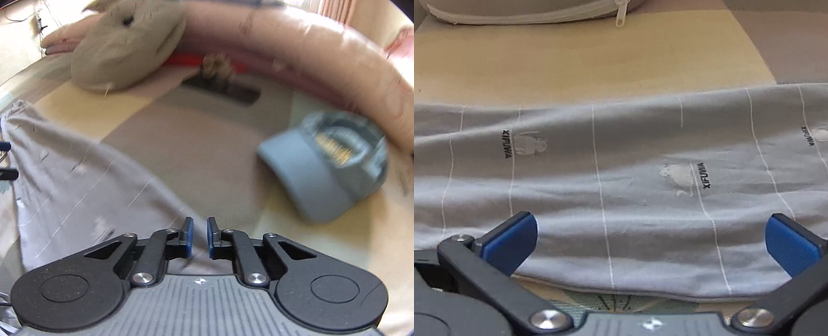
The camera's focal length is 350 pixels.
[INFO] the bed at (571, 50)/the grey garment at (637, 183) farther from lens: The bed.
[INFO] pixel (666, 70)/pixel (508, 143) farther from lens: Pixel (666, 70).
[INFO] pixel (441, 91)/pixel (629, 224) farther from lens: Pixel (441, 91).
[INFO] pixel (472, 217)/pixel (708, 113) farther from lens: Pixel (708, 113).
[INFO] distance between the bed at (571, 50) and the grey garment at (637, 183): 14.6 centimetres.
